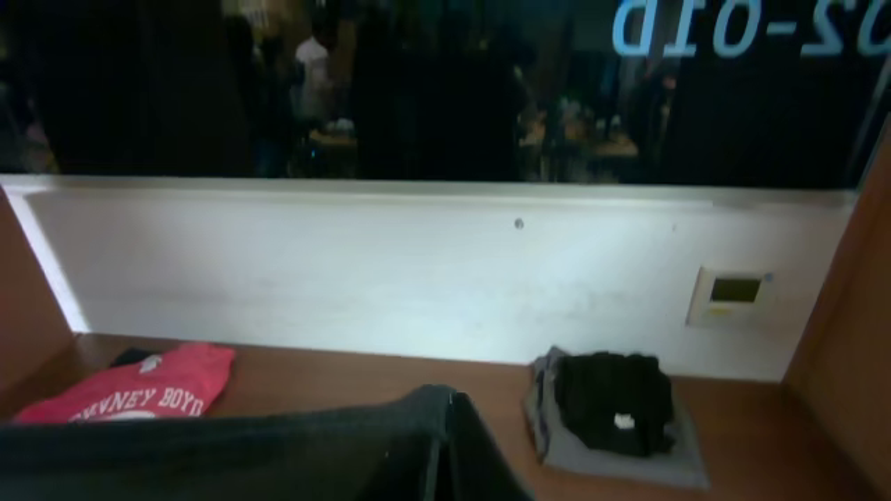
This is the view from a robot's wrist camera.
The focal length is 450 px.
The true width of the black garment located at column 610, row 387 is nineteen centimetres.
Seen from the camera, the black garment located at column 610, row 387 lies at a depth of eighty-one centimetres.
